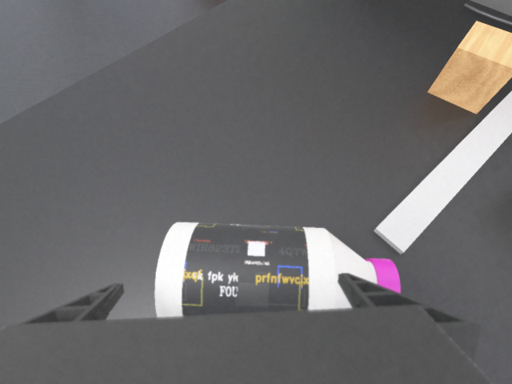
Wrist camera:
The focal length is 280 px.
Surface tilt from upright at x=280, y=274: 82°
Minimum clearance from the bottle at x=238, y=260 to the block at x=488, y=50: 0.219 meters
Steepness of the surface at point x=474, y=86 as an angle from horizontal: 90°
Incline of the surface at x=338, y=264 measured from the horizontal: 35°
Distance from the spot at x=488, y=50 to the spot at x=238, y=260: 0.306 meters
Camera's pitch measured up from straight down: 28°
